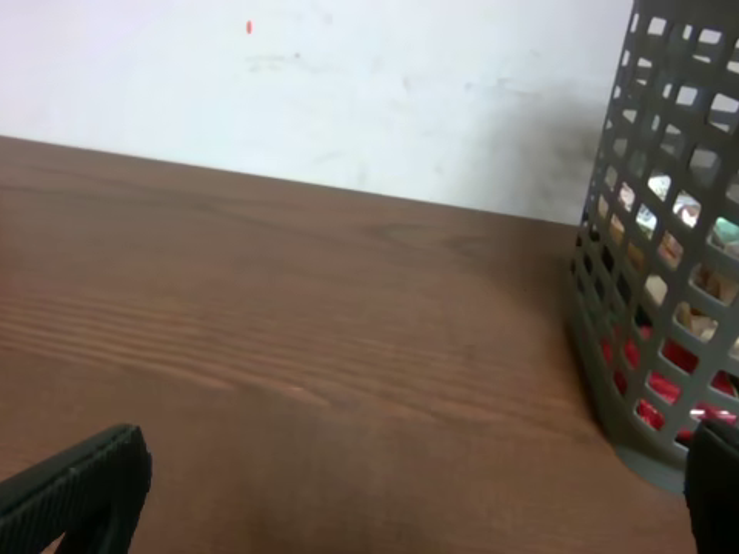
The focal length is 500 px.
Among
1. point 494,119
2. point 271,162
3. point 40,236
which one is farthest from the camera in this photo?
point 271,162

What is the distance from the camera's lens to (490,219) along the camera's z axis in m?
0.590

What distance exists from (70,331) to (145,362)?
0.064 metres

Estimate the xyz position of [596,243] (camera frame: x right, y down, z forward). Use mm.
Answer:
(167, -24, 361)

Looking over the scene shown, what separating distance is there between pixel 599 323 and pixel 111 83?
582mm

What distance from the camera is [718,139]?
212 mm

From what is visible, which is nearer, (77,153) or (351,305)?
(351,305)

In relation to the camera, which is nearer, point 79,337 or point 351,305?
point 79,337

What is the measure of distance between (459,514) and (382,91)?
0.444 meters

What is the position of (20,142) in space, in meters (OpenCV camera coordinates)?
(-0.426, -0.165, 0.620)

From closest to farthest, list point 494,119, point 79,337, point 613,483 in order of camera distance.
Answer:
point 613,483, point 79,337, point 494,119

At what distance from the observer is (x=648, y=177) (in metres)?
0.274

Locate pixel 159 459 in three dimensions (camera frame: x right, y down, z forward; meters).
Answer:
(-0.114, 0.099, 0.274)

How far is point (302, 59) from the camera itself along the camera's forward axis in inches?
21.59

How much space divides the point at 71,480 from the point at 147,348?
0.296 metres

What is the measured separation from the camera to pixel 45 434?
27.9 cm

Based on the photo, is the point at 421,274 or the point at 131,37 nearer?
the point at 421,274

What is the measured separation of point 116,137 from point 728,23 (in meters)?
0.624

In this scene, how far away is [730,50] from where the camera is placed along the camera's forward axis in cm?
20.5

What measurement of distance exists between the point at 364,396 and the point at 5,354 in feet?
0.762

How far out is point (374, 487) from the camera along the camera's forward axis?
0.274 m

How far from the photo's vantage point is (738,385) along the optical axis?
9.33 inches

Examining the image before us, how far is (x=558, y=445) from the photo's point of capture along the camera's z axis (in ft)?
1.023
